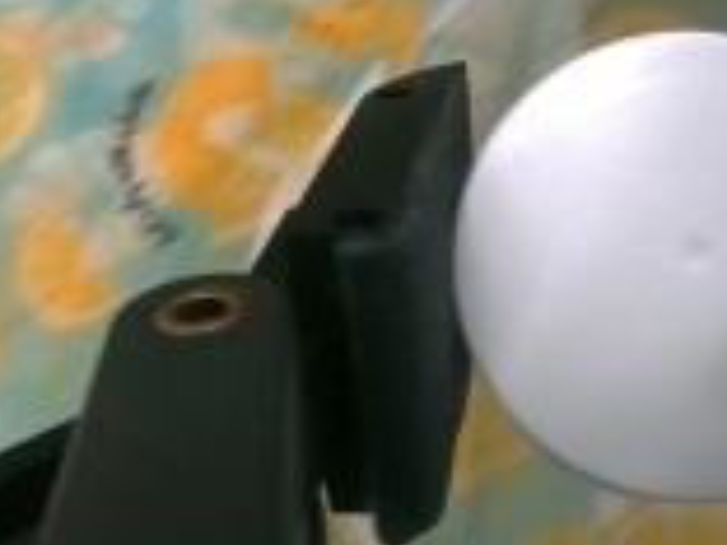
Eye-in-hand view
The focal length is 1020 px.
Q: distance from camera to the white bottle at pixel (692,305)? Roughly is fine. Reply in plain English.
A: Looks like 7 cm.
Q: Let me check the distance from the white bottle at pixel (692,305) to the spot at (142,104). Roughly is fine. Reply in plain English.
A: Close to 23 cm.
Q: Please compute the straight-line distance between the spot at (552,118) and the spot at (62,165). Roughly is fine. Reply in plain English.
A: My estimate is 22 cm.
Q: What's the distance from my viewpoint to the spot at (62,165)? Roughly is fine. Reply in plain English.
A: Roughly 28 cm.
